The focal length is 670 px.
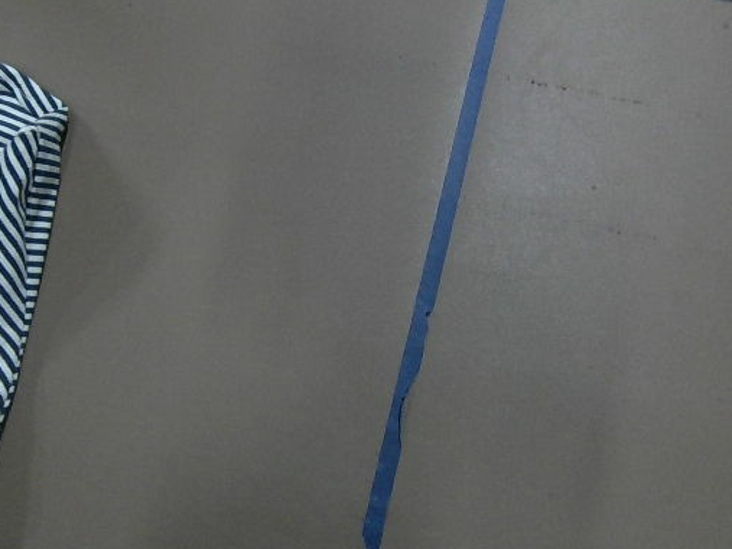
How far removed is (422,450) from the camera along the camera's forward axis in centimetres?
33.2

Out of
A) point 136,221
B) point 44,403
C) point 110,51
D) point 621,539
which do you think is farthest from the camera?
point 110,51

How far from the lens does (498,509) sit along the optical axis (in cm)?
32.4

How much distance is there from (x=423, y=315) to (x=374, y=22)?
181mm

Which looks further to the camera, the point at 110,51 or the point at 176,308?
the point at 110,51

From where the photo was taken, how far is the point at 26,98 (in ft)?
1.278

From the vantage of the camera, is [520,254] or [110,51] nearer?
[520,254]

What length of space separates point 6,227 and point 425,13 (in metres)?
0.262

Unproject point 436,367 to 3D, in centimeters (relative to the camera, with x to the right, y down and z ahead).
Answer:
(3.7, 4.8, 34.3)

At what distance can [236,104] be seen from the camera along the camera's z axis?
1.273 feet

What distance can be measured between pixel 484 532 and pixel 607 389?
0.095 m

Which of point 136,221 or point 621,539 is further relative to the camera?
point 136,221

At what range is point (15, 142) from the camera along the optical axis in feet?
1.115

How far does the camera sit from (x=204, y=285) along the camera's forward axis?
360mm

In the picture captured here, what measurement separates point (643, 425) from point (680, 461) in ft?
0.079

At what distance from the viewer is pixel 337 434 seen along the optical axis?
0.336 m

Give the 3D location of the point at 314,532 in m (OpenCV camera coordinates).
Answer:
(-0.025, 0.125, 0.323)

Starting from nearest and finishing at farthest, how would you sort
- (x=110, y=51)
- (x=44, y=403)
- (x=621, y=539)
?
(x=621, y=539)
(x=44, y=403)
(x=110, y=51)

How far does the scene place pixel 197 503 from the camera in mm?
329

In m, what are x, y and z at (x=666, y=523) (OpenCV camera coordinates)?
(0.145, 0.120, 0.320)

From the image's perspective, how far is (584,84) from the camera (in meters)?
0.384

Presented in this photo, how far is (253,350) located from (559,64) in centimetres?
23.9

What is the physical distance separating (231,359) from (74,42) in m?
0.219
